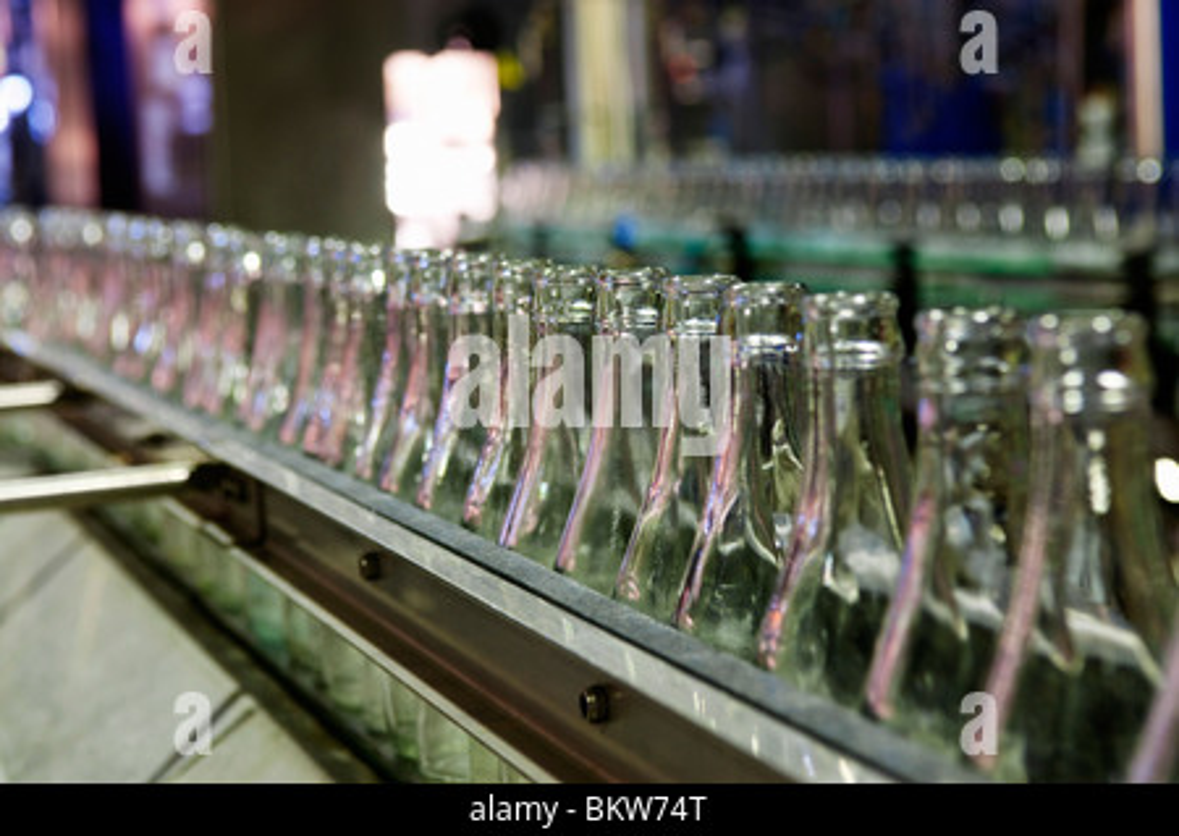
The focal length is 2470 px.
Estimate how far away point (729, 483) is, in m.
0.686
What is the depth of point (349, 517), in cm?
86.3
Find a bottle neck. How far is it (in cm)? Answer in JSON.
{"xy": [973, 486], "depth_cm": 59.7}
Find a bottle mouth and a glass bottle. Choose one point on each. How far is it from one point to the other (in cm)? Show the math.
Bottle mouth: at (1091, 360), depth ≈ 54.0 cm
Glass bottle: at (954, 520), depth ≈ 59.8 cm
Gap in the image plane ≈ 4.3 cm
Depth gap = 59.8 - 54.0 = 5.8 cm
Distance = sqrt(gap in the image plane^2 + depth gap^2) = sqrt(4.3^2 + 5.8^2) = 7.2 cm
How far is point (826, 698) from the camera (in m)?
0.616
